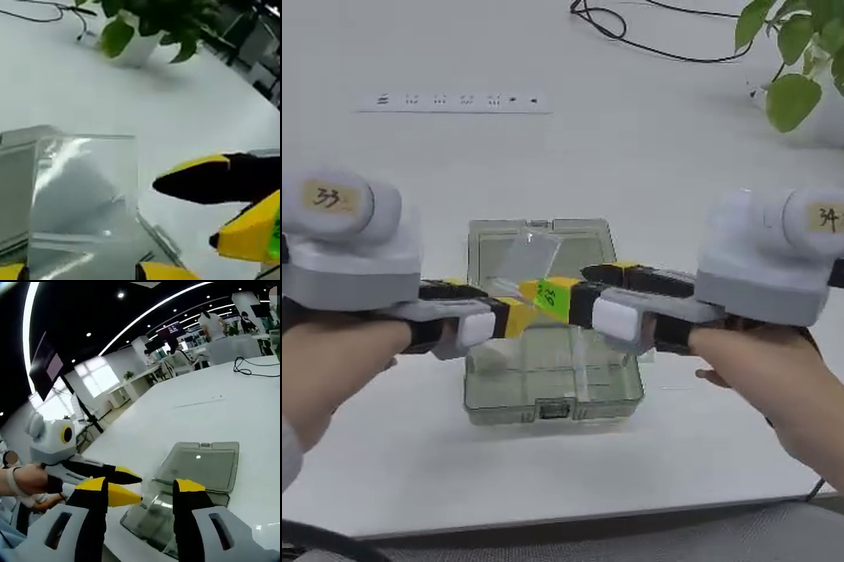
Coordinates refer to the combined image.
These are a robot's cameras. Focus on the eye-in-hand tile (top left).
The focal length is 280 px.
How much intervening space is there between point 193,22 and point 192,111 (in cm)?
20.9

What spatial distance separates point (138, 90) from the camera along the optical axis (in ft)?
1.90

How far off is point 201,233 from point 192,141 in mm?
224

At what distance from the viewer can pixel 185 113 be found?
0.62 m

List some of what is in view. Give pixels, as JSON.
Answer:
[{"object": "clear divider", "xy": [81, 225]}]

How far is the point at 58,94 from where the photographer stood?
408 millimetres

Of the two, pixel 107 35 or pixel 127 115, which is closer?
pixel 127 115

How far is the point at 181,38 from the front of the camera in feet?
1.99

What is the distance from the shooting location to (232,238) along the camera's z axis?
0.09 m

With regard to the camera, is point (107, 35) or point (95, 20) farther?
point (95, 20)

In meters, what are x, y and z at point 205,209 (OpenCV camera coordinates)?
(0.097, 0.098, 0.385)

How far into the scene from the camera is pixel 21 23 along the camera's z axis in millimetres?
569

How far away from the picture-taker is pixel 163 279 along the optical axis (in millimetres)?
95

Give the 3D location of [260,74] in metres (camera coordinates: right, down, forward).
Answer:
(2.459, -1.265, 5.007)

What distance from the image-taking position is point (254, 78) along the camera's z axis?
199.79 inches

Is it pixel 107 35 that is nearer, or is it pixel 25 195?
pixel 25 195

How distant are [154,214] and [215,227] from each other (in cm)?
10.8

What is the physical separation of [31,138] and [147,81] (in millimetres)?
435
